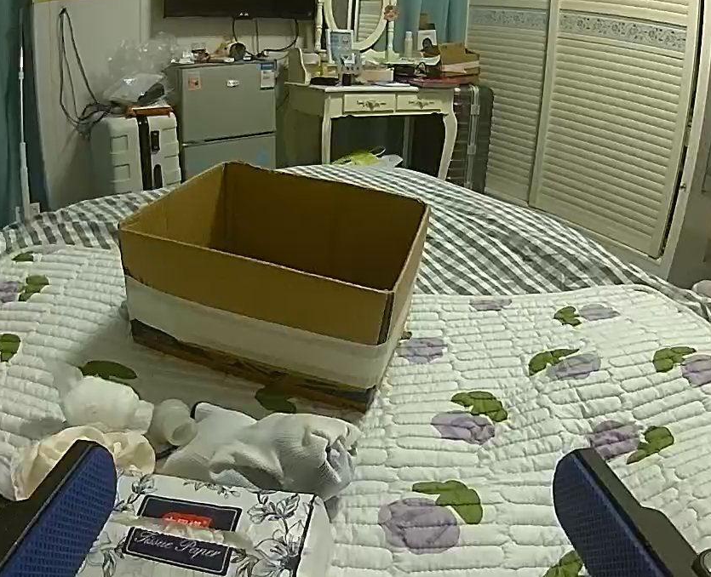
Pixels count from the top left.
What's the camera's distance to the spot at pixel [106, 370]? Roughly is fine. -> 39 cm
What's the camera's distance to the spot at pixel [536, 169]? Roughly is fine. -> 263 cm
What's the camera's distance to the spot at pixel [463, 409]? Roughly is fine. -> 40 cm
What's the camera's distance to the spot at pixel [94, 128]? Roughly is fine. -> 177 cm
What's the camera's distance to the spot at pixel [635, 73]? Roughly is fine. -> 199 cm
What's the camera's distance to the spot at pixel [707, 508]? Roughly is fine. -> 24 cm
